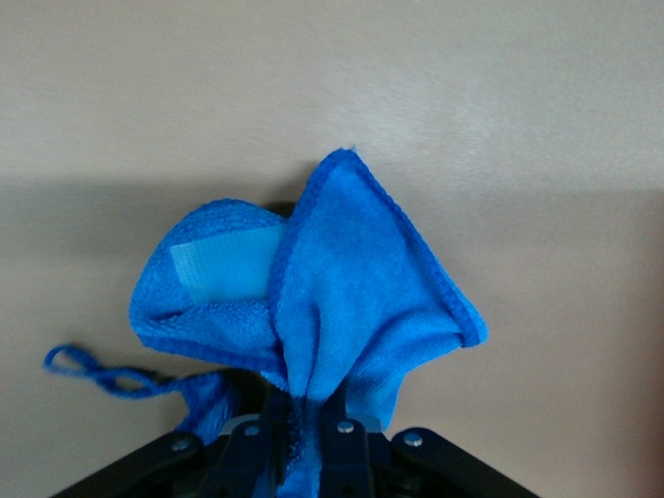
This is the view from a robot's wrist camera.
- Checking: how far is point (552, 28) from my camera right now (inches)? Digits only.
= 6.4
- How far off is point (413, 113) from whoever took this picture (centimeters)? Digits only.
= 16.1
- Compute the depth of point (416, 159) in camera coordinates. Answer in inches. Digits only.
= 6.5
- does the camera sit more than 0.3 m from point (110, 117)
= nope
